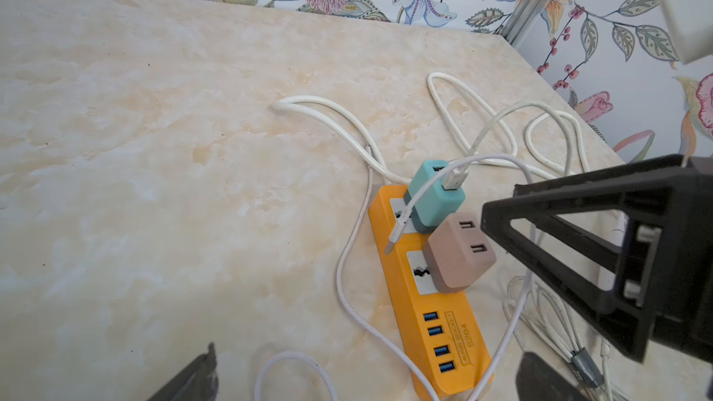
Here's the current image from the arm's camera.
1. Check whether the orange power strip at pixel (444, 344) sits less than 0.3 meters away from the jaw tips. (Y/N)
Y.
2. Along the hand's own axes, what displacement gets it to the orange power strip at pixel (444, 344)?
Right: 0.050 meters / down: 0.086 meters / forward: 0.079 meters.
